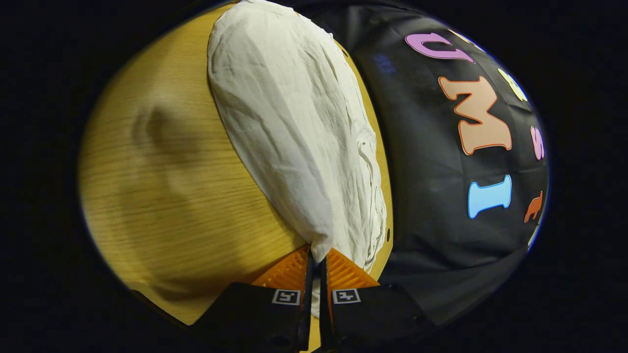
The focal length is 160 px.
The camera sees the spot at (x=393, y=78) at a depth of 0.523 metres.
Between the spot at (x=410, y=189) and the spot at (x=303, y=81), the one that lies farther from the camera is the spot at (x=410, y=189).
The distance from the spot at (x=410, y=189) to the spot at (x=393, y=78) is 0.599 metres.
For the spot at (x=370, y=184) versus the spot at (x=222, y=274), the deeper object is the spot at (x=370, y=184).
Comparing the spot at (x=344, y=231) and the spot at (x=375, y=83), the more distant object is the spot at (x=375, y=83).
